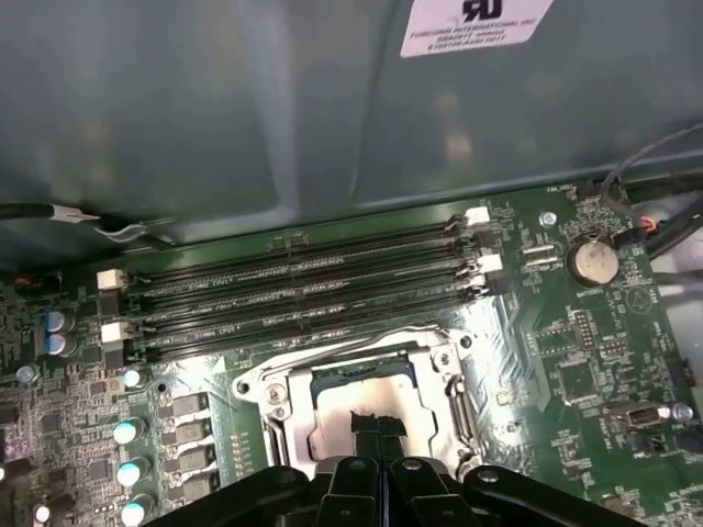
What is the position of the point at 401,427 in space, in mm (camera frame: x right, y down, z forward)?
(20, 60, 165)

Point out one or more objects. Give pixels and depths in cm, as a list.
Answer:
- green motherboard (571, 363): 19.1 cm

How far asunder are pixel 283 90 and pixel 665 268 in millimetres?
217

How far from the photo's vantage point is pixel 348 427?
6.73 inches

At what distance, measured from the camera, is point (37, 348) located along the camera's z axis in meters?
0.175

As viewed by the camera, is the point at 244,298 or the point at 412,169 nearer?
the point at 412,169

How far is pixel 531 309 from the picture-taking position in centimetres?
19.4

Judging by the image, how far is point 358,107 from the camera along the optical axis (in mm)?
113

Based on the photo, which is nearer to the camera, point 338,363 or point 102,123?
point 102,123

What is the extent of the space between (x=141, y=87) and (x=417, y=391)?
0.142 meters

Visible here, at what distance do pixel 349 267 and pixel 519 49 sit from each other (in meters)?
0.108

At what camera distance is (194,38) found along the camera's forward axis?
8.3cm

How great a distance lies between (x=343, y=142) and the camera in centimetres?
13.1

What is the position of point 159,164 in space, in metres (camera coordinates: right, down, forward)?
(-0.056, -0.031, 0.128)

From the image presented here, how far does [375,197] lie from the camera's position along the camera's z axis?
0.605 feet

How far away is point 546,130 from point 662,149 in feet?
0.287

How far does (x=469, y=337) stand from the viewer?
0.189 meters

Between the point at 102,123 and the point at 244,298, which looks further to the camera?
the point at 244,298
